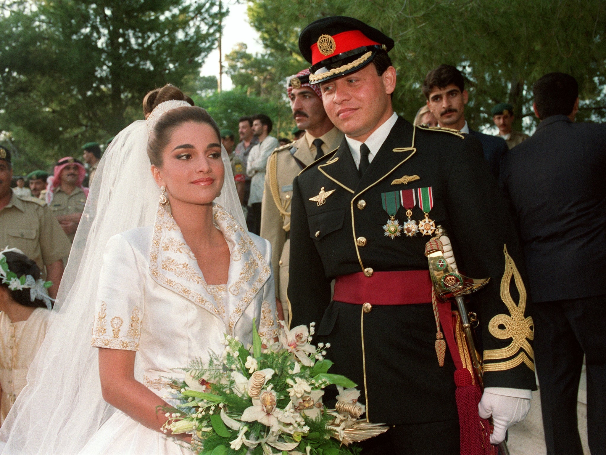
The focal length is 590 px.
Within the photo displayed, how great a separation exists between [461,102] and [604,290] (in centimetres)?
158

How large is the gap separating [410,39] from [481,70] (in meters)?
1.20

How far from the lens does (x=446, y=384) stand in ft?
7.03

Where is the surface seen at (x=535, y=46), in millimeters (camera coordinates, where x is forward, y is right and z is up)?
(5164, 2049, 1591)

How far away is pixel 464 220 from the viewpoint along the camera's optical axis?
214 cm

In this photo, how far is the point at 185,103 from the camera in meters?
2.65

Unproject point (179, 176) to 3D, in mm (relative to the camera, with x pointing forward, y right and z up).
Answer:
(2318, -490, 199)

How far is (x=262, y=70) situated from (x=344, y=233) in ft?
88.3

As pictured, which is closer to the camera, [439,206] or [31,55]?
[439,206]

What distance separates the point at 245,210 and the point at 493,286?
20.6 feet

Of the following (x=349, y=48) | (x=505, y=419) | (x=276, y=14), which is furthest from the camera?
(x=276, y=14)

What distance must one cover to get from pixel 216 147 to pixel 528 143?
7.73ft

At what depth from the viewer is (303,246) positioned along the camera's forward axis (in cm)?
258

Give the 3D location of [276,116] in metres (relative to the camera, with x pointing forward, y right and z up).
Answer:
(18.44, -0.83, 3.49)

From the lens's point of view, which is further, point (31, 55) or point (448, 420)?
point (31, 55)

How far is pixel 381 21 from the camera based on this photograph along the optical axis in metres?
4.34

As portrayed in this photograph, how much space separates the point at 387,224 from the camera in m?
2.24

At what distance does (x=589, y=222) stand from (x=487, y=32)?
6.45 ft

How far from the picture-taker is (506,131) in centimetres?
640

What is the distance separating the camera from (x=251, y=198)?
7.73m

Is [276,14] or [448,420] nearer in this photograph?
[448,420]

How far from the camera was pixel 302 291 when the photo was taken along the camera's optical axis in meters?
2.55

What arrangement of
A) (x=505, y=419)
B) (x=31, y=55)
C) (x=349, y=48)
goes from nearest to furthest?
(x=505, y=419) < (x=349, y=48) < (x=31, y=55)
